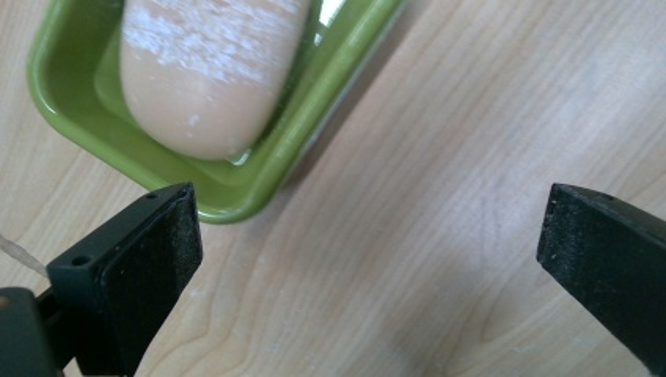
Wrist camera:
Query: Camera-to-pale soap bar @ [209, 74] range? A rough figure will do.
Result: Depth: 4in.
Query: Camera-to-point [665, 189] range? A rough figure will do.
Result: Depth: 6in.
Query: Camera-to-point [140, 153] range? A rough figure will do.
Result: Depth: 5in.
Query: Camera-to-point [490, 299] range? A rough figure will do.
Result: Depth: 6in.
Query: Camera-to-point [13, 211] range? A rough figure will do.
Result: Depth: 7in.
